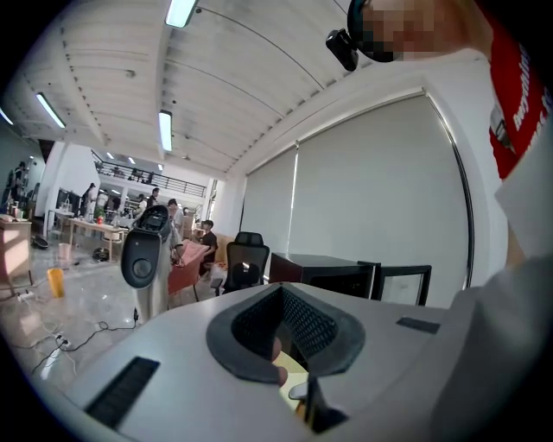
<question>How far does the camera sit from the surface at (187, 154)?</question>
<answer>about 2.465 meters</answer>
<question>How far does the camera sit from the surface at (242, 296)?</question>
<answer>about 0.089 meters</answer>
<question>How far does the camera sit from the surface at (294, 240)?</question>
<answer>about 1.599 meters</answer>
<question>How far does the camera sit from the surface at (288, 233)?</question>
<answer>about 1.704 meters</answer>
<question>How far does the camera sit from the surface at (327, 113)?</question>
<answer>about 1.278 meters</answer>
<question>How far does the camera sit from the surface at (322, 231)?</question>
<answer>about 1.302 meters</answer>
